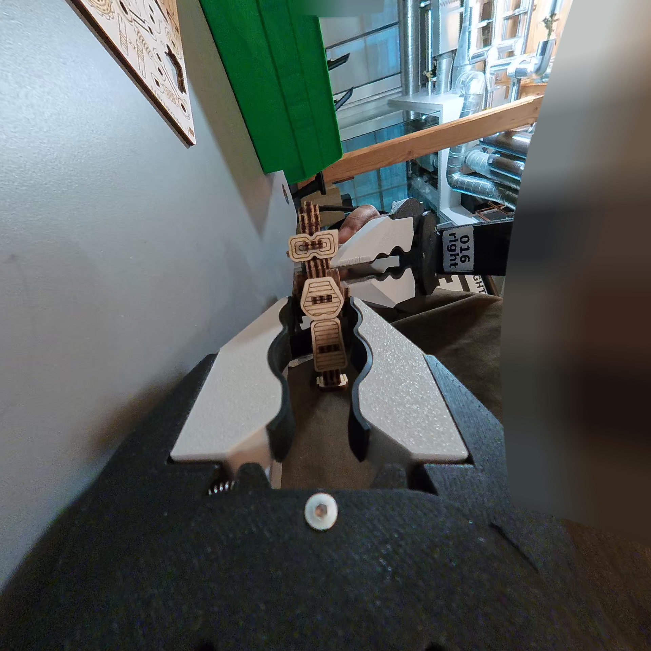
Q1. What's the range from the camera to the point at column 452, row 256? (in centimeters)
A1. 25.5 cm

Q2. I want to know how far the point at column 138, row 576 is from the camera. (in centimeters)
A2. 4.3 cm

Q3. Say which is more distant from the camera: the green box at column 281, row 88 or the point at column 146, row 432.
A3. The green box at column 281, row 88

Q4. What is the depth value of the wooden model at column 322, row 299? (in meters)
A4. 0.124 m

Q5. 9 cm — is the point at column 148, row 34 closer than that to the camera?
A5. No

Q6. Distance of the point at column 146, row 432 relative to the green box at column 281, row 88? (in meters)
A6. 0.358 m

